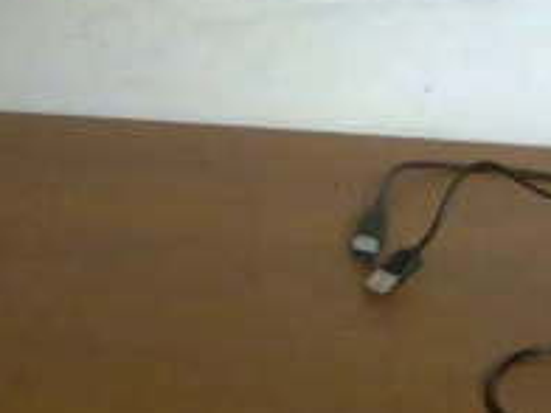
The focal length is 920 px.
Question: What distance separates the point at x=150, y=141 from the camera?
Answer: 58.6 cm

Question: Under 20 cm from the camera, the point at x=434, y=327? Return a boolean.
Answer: False

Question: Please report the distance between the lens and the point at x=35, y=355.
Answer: 37.9 cm

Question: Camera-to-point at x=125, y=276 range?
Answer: 44.2 cm

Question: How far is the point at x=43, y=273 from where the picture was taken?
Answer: 43.5 cm

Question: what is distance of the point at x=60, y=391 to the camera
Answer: 36.2 cm

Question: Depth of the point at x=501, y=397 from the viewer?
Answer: 39.9 cm

